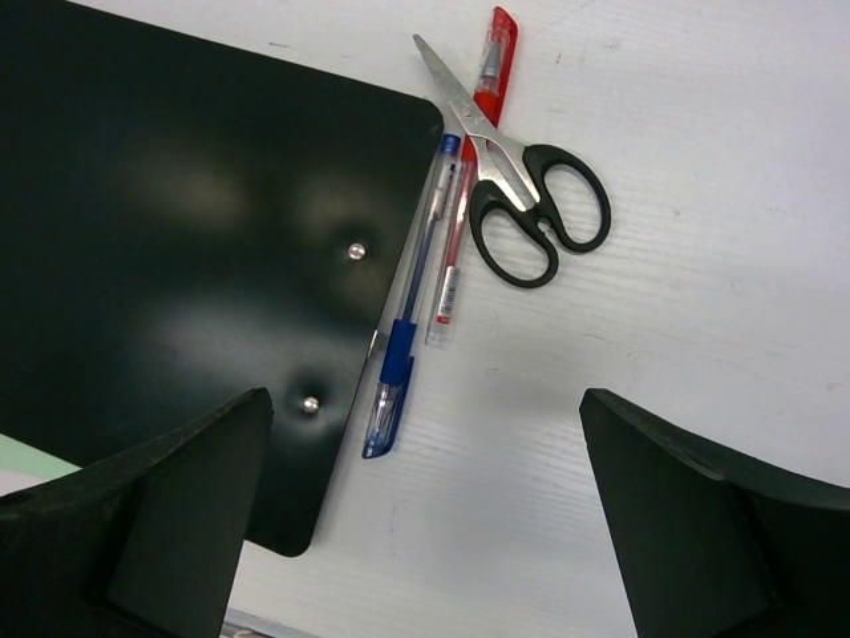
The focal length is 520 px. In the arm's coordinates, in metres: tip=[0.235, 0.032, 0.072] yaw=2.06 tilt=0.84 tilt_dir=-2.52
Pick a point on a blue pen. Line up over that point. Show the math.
Blue pen: pixel (396, 368)
Spot straight below the gripper: (455, 371)
Error right in the picture ≈ -0.025 m
Error up in the picture ≈ 0.001 m
Picture right, in the arm's axes = (cos(yaw), sin(yaw)) = (cos(2.06), sin(2.06)) = (-0.470, 0.883)
Picture up, in the arm's axes = (-sin(yaw), cos(yaw)) = (-0.883, -0.470)
Move = error right * picture right + error up * picture up = -0.025 * (-0.470, 0.883) + 0.001 * (-0.883, -0.470) = (0.011, -0.023) m
Target = tip + move = (0.235, 0.032) + (0.011, -0.023) = (0.246, 0.009) m
Length of the move = sqrt(0.011^2 + (-0.023)^2) = 0.025 m
Lined up before the move (within 0.02 m)? 0.025 >= 0.02, so no
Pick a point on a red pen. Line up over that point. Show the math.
Red pen: pixel (502, 33)
Spot straight below the gripper: (455, 371)
Error right in the picture ≈ 0.022 m
Error up in the picture ≈ 0.144 m
Picture right, in the arm's axes = (cos(yaw), sin(yaw)) = (cos(2.06), sin(2.06)) = (-0.470, 0.883)
Picture up, in the arm's axes = (-sin(yaw), cos(yaw)) = (-0.883, -0.470)
Move = error right * picture right + error up * picture up = 0.022 * (-0.470, 0.883) + 0.144 * (-0.883, -0.470) = (-0.137, -0.048) m
Target = tip + move = (0.235, 0.032) + (-0.137, -0.048) = (0.098, -0.016) m
Length of the move = sqrt((-0.137)^2 + (-0.048)^2) = 0.145 m
Lined up before the move (within 0.02 m)? 0.145 >= 0.02, so no
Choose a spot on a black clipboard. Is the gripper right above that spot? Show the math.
Black clipboard: pixel (193, 185)
Spot straight below the gripper: (455, 371)
Error right in the picture ≈ -0.123 m
Error up in the picture ≈ 0.087 m
Picture right, in the arm's axes = (cos(yaw), sin(yaw)) = (cos(2.06), sin(2.06)) = (-0.470, 0.883)
Picture up, in the arm's axes = (-sin(yaw), cos(yaw)) = (-0.883, -0.470)
Move = error right * picture right + error up * picture up = -0.123 * (-0.470, 0.883) + 0.087 * (-0.883, -0.470) = (-0.019, -0.149) m
Target = tip + move = (0.235, 0.032) + (-0.019, -0.149) = (0.216, -0.117) m
Length of the move = sqrt((-0.019)^2 + (-0.149)^2) = 0.150 m
Lined up (within 0.02 m)? 0.150 >= 0.02, so no
